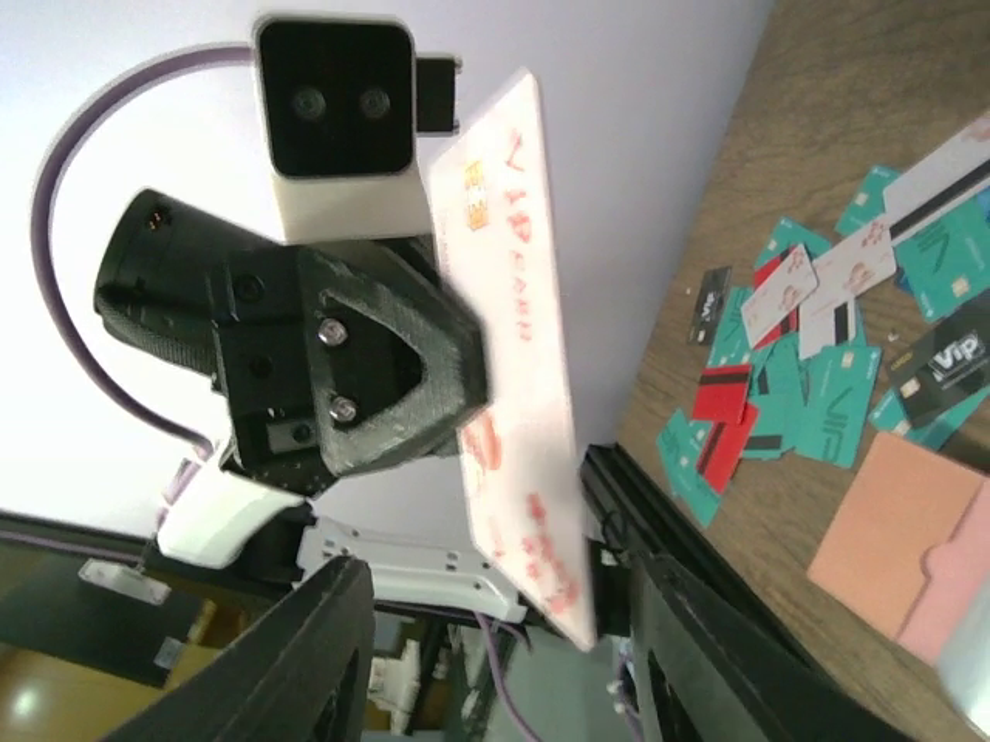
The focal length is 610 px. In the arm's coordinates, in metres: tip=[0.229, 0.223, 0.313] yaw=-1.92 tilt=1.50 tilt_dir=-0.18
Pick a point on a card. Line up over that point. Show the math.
Card: at (518, 356)
Where the gripper would land: (553, 600)
Error right in the image ~ 0.027 m (as if seen from straight overhead; perspective puts the point's pixel left of the landing spot)
Error up in the image ~ 0.025 m
Image right, in the arm's axes = (cos(yaw), sin(yaw)) = (cos(-1.92), sin(-1.92)) = (-0.342, -0.940)
Image up, in the arm's axes = (-sin(yaw), cos(yaw)) = (0.940, -0.342)
Move = error right * image right + error up * image up = 0.027 * (-0.342, -0.940) + 0.025 * (0.940, -0.342) = (0.014, -0.034) m
New position = tip + move = (0.229, 0.223) + (0.014, -0.034) = (0.243, 0.189) m
Distance to move = sqrt(0.014**2 + (-0.034)**2) = 0.037 m
Lined up before moving (within 0.02 m)? 0.037 >= 0.02, so no
